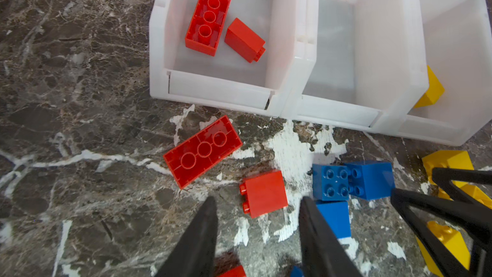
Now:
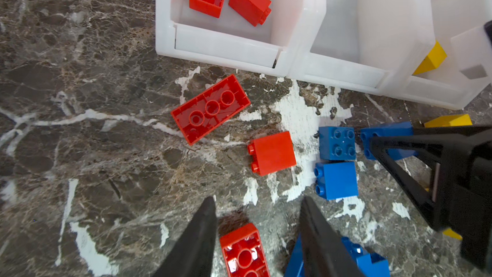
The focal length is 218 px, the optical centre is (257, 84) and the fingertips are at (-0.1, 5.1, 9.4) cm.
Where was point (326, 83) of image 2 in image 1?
[319, 122]
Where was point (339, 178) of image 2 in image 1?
[332, 218]
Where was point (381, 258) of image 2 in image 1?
out of view
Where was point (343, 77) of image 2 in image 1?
[336, 117]
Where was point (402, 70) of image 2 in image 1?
[396, 110]
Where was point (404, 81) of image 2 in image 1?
[399, 120]
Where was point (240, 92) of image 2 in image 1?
[232, 132]
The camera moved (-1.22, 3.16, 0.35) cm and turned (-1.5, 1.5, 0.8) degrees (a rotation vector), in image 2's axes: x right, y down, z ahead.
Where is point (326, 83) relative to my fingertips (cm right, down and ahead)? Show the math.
Match in image 1: (319, 122)
Lens distortion: small, but non-square pixels can throw off triangulation
Estimated depth ≈ 22.4 cm
Right of the camera = (x − centre x) × depth ÷ focal length = (326 − 257) × 22.4 ÷ 218 = 7.1 cm
Down from the camera = (y − centre y) × depth ÷ focal length = (83 − 84) × 22.4 ÷ 218 = -0.1 cm
From the fingertips = (right, down, depth) − fingertips = (7.1, -0.1, 22.4) − (-0.1, 5.1, 9.4) = (7.2, -5.2, 13.0) cm
Is that point where the fingertips would close? no
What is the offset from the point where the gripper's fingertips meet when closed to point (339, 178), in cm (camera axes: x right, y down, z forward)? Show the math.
Match in image 1: (332, 218)
Lens distortion: small
Without the rotation = (332, 218) rotated by (1.5, -1.5, -0.8) degrees = (326, 208)
Shift in y = 208 − 178 = 30 px
Pixels from centre = 208 − 84 = 124 px
Depth = (focal length × move down − pixels from centre × move ahead) ÷ shift = (218 × 3.16 − 124 × 0.35) ÷ 30 = (688.88 − 43.4) ÷ 30 = 645.48 ÷ 30 = 21.5 cm
Right of the camera ≈ 8.2 cm
Down from the camera ≈ 8.7 cm
From the fingertips = (right, down, depth) − fingertips = (8.2, 8.7, 21.5) − (-0.1, 5.1, 9.4) = (8.3, 3.6, 12.1) cm
Is that point where the fingertips would close? no
